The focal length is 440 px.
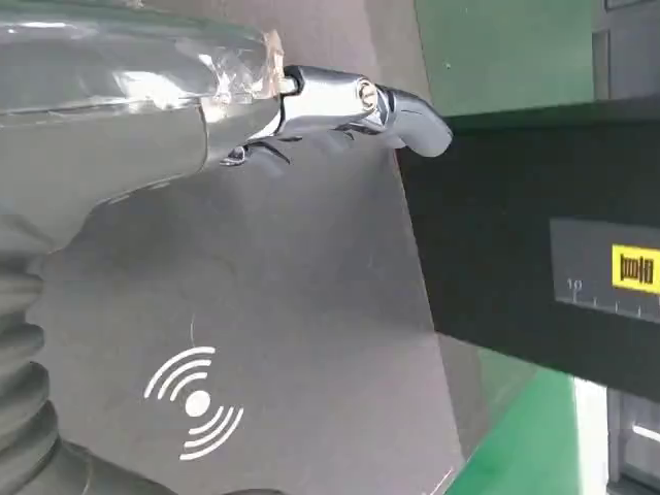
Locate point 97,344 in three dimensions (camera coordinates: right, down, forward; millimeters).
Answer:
(-85, 36, 162)

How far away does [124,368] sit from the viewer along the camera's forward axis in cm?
17.0

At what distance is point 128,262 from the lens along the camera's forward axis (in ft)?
0.545

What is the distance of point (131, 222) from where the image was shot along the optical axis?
16.5 centimetres

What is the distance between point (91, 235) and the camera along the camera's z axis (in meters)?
0.157

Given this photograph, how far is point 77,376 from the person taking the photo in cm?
15.9

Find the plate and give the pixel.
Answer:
(289, 309)

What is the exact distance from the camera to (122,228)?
6.42 inches

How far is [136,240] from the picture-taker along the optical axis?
167mm

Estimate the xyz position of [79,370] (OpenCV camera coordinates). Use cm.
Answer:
(-9.0, 4.4, 16.0)

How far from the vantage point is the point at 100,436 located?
0.548 feet
